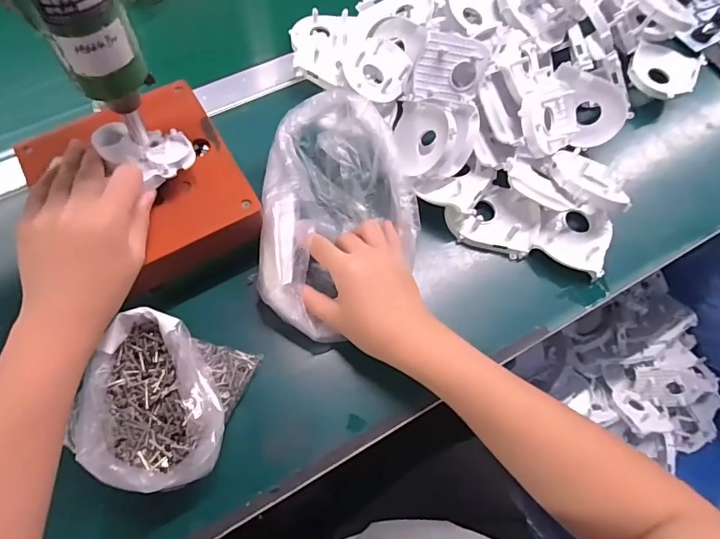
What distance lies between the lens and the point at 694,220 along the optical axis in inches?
18.73

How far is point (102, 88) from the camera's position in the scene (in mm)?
257

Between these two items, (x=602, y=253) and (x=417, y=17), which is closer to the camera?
(x=602, y=253)

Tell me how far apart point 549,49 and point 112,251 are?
0.458m

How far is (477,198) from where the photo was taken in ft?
1.391

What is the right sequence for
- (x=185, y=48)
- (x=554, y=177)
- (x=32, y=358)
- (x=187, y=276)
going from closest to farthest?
(x=32, y=358) < (x=187, y=276) < (x=554, y=177) < (x=185, y=48)

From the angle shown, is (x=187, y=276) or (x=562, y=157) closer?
(x=187, y=276)

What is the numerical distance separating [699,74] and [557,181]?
245mm

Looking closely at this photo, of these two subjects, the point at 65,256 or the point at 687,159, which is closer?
the point at 65,256

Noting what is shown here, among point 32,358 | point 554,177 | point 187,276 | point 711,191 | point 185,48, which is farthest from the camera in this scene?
point 185,48

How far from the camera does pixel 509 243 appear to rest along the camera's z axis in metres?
0.436

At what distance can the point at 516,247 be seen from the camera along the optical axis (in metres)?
0.434

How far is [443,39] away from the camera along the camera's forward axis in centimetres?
42.7

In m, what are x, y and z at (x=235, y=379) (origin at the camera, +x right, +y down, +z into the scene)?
(-0.096, 0.084, 0.351)

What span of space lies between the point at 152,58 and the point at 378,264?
3.027ft

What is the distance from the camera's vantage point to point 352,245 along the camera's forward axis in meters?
0.373

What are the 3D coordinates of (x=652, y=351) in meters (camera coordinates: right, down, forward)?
(0.441, 0.124, 0.750)

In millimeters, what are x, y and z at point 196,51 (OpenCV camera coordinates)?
(-375, -500, 1019)

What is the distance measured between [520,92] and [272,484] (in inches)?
15.42

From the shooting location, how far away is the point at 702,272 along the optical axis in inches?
27.30

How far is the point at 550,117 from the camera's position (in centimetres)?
45.1

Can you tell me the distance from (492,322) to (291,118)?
254mm
